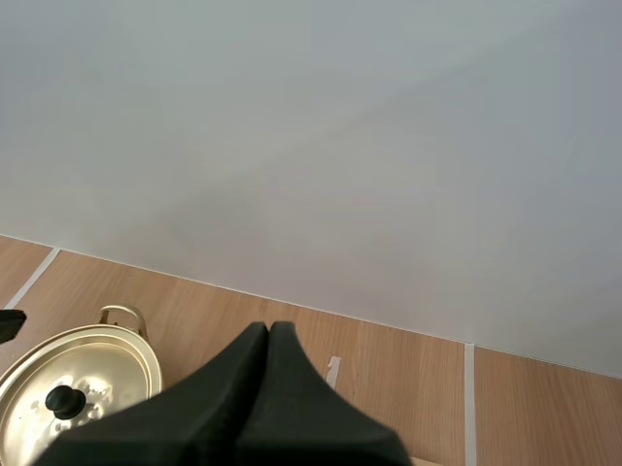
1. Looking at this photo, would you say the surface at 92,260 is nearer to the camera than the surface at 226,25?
no
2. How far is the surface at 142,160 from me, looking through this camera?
374 mm
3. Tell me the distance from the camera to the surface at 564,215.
297 mm
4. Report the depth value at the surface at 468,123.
260 mm
